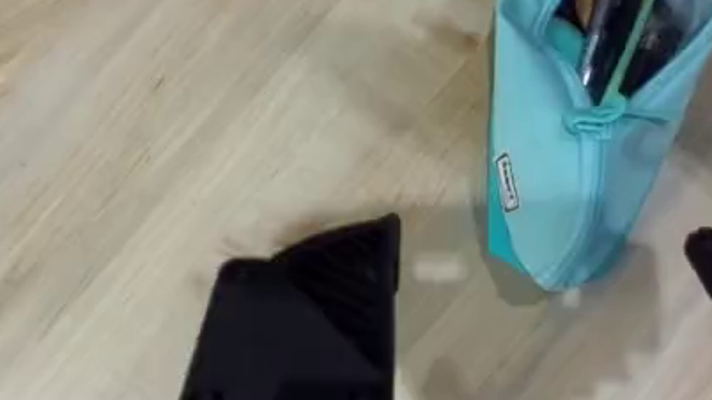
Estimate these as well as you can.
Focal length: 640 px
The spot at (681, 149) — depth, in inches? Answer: Depth: 15.6 inches.
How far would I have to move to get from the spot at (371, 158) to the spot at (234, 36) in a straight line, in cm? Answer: Looks like 12.4 centimeters.
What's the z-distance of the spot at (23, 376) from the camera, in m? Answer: The depth is 0.425 meters.
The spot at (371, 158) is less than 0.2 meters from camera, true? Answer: No.
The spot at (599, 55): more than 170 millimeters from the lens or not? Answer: Yes.
